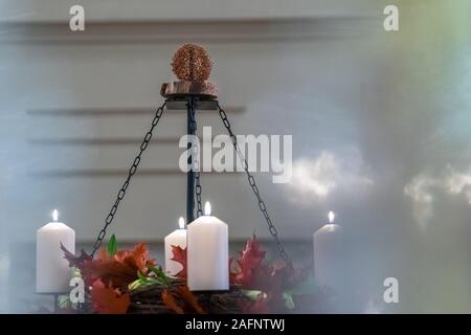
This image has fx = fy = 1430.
Input: How much does the decorative foliage garland at (175, 296) measure along its longest side? Use metres. Roughly is fine. Reply in plain English.
Output: The longest measurement of the decorative foliage garland at (175, 296) is around 0.4 meters.
Input: What's the camera depth reading for the black metal rod at (191, 172)? Use metres. Roughly is fine. Reply in plain English.
Output: The black metal rod at (191, 172) lies at roughly 2.4 meters from the camera.
Input: Is the white pillar candle at (208, 253)'s width under 0.03 meters? (Y/N)
Output: N
